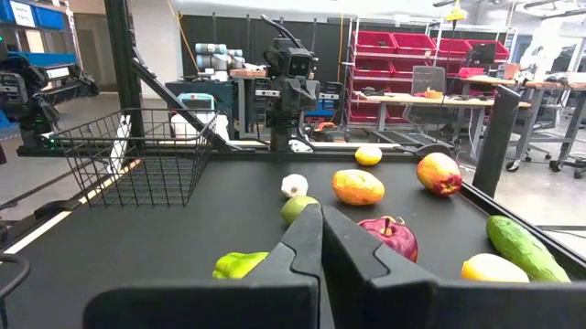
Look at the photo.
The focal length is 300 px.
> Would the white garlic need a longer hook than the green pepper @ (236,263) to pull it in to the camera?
yes
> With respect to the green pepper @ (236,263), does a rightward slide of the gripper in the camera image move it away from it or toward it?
away from it
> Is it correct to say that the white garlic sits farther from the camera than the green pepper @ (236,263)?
yes
